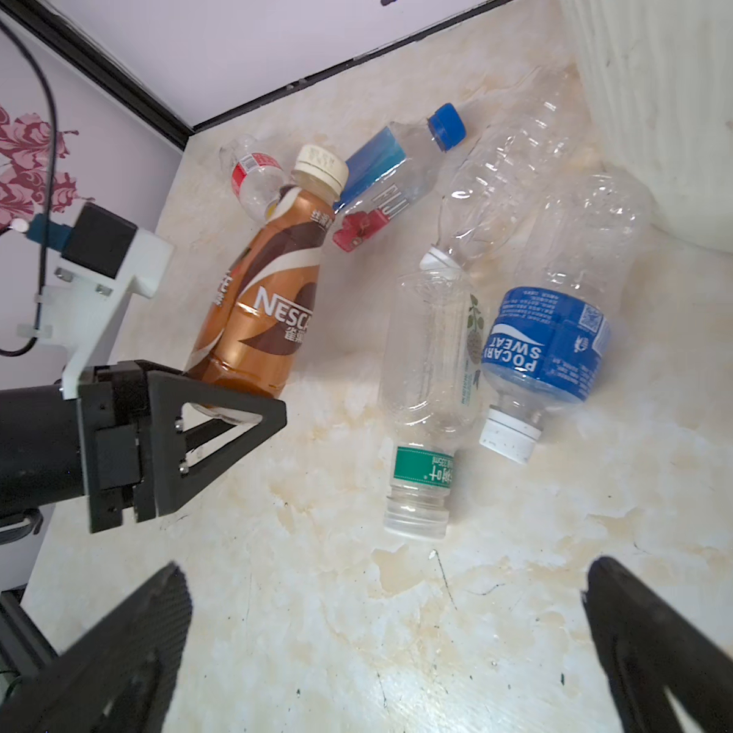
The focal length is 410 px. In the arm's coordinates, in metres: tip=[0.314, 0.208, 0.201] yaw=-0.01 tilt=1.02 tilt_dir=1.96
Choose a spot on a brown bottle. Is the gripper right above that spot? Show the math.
Brown bottle: at (261, 298)
Where the gripper would land: (561, 570)
Gap right in the picture: about -0.119 m
Gap up in the picture: about 0.136 m
Picture right, in the arm's axes = (cos(yaw), sin(yaw)) = (cos(-0.01), sin(-0.01)) = (1.000, -0.010)
Picture up, in the arm's axes = (-sin(yaw), cos(yaw)) = (0.010, 1.000)
Move = gap right * picture right + gap up * picture up = -0.119 * (1.000, -0.010) + 0.136 * (0.010, 1.000) = (-0.118, 0.137) m
New position = tip + move = (0.314, 0.208) + (-0.118, 0.137) = (0.196, 0.345) m
Distance to move = sqrt((-0.118)^2 + 0.137^2) = 0.181 m
Lined up (within 0.02 m)? 0.181 >= 0.02, so no
